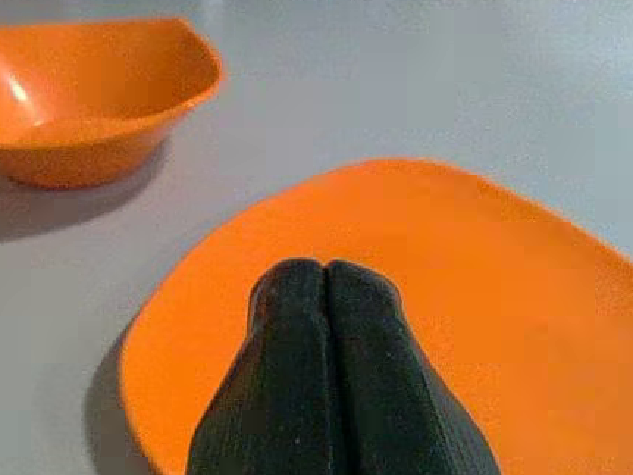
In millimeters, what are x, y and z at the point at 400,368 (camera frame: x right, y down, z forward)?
(10, 15, 70)

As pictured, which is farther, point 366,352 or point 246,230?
point 246,230

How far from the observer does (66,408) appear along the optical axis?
21.4 cm

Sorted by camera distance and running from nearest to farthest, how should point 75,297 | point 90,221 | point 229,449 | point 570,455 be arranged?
point 229,449, point 570,455, point 75,297, point 90,221

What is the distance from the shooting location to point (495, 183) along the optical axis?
1.171ft

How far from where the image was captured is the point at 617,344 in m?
0.24

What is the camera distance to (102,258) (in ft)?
0.94

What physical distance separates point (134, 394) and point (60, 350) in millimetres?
47

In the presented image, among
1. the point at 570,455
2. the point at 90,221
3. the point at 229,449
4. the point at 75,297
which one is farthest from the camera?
the point at 90,221

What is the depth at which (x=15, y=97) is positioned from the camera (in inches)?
14.75

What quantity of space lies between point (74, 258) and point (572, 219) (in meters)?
0.26

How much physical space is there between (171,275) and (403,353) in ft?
0.67

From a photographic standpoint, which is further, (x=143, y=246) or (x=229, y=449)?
(x=143, y=246)

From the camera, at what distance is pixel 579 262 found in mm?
284

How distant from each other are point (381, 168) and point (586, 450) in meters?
0.18

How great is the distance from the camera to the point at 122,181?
1.126 feet

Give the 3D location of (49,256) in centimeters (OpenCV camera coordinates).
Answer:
(-13.2, 1.0, 28.6)

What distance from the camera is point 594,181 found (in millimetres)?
364

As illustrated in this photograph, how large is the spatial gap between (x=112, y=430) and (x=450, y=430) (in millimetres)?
173

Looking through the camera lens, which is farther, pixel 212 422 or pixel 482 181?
pixel 482 181

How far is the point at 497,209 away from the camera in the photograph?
1.021 feet

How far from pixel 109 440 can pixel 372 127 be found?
0.28 metres

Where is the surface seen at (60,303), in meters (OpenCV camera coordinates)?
(-0.114, 0.030, 0.259)
